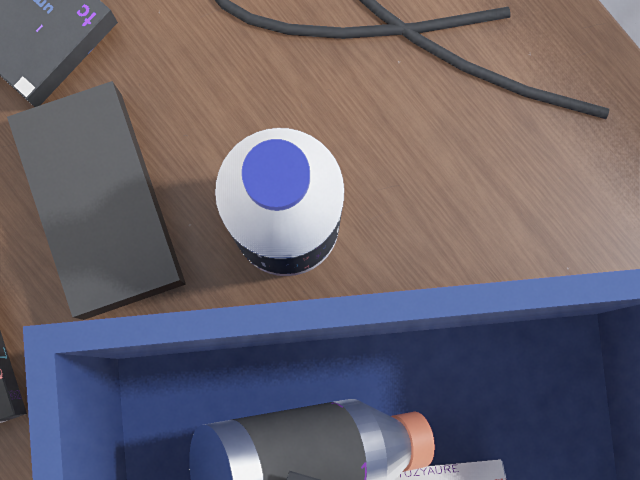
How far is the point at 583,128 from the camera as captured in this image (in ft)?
2.32

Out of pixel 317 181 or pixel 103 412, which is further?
pixel 103 412

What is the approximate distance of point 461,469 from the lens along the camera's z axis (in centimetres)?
65.2

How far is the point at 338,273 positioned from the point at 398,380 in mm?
70

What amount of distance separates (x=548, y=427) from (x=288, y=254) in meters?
0.20

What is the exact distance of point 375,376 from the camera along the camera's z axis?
0.69 m

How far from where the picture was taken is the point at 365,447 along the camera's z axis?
0.60 metres

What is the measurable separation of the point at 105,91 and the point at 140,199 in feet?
0.21

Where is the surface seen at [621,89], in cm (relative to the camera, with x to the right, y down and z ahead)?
(17.7, -8.8, 71.0)

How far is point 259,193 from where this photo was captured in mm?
526

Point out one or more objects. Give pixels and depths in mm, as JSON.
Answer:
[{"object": "block", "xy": [96, 201], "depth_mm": 669}]

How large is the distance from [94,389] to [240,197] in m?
0.13

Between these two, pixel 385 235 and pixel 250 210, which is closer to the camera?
pixel 250 210

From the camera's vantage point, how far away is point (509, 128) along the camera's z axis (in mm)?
707

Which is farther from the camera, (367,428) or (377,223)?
(377,223)

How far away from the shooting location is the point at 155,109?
0.71 meters

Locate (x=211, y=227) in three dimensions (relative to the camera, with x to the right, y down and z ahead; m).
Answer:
(-0.063, -0.007, 0.700)

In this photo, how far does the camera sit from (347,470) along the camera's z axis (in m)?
0.60
